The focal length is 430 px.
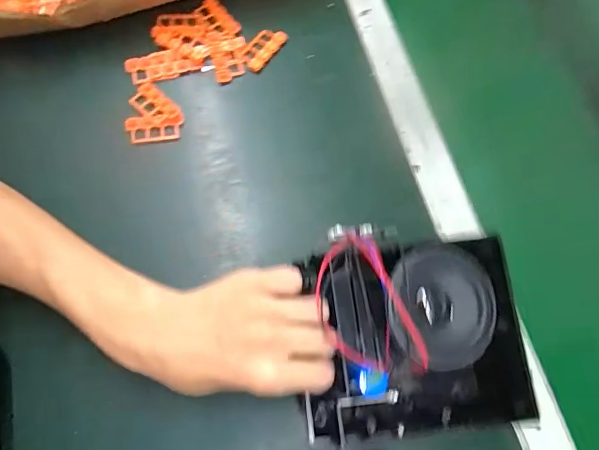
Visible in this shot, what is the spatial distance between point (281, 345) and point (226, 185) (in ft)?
0.644

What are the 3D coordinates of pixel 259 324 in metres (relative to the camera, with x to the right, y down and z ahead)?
(-0.024, 0.059, 0.253)

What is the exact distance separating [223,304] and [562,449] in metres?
0.303

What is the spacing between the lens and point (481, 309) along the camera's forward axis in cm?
28.2

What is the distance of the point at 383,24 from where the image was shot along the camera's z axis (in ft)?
1.598

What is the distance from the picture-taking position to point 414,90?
0.458 meters

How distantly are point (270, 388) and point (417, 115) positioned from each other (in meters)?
0.317

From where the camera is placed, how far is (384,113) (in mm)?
439

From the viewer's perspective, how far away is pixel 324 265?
27.0cm

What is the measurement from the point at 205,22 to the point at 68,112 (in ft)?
0.563

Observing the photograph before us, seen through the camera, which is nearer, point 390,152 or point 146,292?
point 146,292

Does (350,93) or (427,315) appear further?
(350,93)

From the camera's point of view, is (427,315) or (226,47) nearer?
(427,315)

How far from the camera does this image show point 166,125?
420 millimetres

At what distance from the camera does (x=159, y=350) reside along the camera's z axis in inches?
9.83

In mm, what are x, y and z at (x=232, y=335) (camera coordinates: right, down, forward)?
(-39, 65, 249)

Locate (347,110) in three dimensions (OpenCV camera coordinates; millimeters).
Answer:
(48, -114, 439)

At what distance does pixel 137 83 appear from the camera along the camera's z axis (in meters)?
0.433

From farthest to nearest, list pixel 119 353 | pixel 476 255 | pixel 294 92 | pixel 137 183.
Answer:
pixel 294 92 > pixel 137 183 > pixel 476 255 > pixel 119 353

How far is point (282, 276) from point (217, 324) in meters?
0.051

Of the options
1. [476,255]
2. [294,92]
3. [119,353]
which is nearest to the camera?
[119,353]

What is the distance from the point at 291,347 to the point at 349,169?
8.36 inches

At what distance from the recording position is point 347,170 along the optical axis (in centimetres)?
41.9
